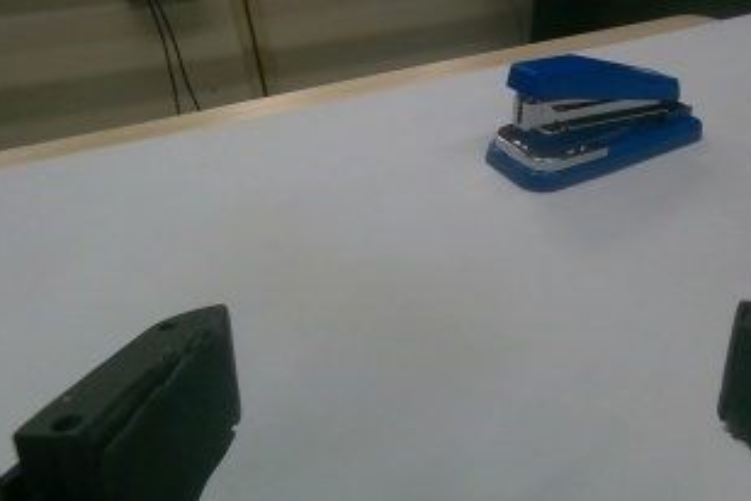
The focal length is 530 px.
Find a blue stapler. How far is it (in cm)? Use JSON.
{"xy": [601, 115], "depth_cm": 29.7}
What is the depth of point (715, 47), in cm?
46.1
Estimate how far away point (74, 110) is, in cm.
118.1
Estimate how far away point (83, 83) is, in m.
1.166
